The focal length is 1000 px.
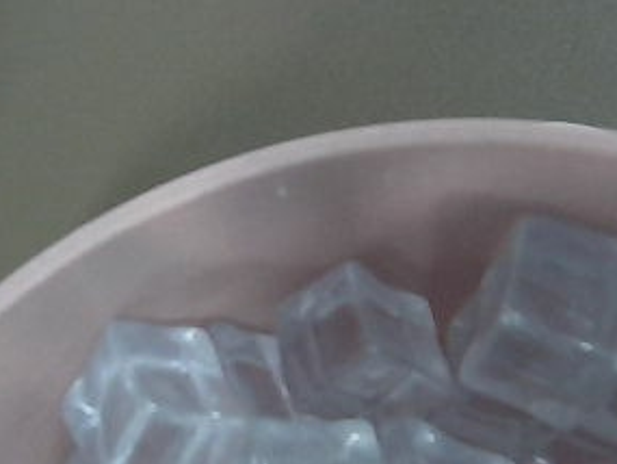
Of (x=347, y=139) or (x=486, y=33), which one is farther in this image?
(x=486, y=33)

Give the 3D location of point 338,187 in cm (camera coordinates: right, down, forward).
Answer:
(0.4, -0.6, 14.5)

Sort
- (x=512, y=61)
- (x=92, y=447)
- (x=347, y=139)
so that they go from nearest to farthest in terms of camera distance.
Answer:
(x=347, y=139) → (x=92, y=447) → (x=512, y=61)

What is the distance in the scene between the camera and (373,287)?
0.172 meters

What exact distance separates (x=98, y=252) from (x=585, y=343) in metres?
0.072

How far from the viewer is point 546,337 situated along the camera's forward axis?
0.491 feet

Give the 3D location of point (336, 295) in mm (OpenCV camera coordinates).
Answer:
(5, 11, 172)

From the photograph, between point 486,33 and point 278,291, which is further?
point 486,33

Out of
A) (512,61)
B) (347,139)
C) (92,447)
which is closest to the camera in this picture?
(347,139)

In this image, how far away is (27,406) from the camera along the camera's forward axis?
6.24 inches

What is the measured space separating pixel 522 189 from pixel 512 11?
4.42 inches

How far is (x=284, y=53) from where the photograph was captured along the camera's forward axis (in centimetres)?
25.3

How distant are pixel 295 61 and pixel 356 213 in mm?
105

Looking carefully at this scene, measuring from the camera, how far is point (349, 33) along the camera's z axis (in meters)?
0.252

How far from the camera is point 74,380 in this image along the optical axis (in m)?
0.163

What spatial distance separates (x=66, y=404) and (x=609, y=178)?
92 mm

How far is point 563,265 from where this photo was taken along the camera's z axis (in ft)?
0.499

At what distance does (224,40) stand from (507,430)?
13.3 centimetres

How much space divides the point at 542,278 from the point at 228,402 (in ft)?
0.179

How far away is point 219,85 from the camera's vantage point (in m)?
0.253

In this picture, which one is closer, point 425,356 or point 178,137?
point 425,356

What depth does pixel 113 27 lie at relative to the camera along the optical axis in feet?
0.853

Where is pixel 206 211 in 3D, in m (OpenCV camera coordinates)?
(-0.014, -0.003, 0.142)
